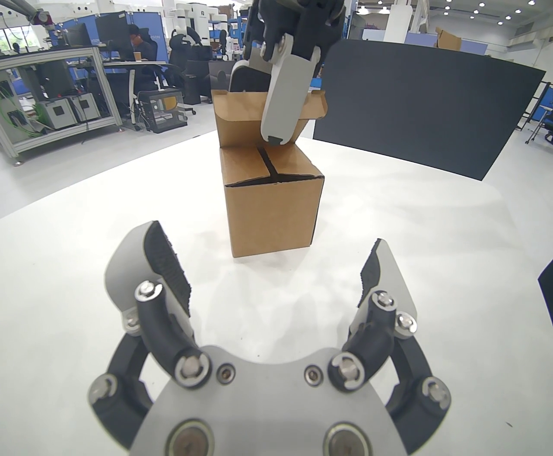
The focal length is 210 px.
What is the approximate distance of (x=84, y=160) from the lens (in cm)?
196.2

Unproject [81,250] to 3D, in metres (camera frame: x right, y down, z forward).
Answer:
(-0.201, 0.021, 0.211)

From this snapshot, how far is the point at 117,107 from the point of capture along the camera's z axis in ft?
8.496

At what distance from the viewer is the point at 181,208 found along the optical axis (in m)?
0.272

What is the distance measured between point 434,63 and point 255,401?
1040 mm

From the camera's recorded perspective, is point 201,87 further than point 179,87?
Yes

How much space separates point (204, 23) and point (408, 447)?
5.531 meters

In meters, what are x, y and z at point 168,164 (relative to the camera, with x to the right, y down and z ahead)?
(-0.183, -0.120, 0.369)

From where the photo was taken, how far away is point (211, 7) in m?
3.845

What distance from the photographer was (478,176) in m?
0.765

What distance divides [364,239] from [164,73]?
161.82 inches

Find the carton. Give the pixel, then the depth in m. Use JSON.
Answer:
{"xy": [270, 208], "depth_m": 0.179}

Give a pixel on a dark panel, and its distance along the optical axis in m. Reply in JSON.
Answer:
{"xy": [424, 108], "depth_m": 0.741}

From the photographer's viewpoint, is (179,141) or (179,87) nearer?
(179,141)

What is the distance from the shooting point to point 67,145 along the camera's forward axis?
228.7 cm

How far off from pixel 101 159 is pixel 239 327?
2.608 m

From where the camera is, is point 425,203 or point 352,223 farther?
point 425,203

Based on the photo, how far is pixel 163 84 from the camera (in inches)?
125.47

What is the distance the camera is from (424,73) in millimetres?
683
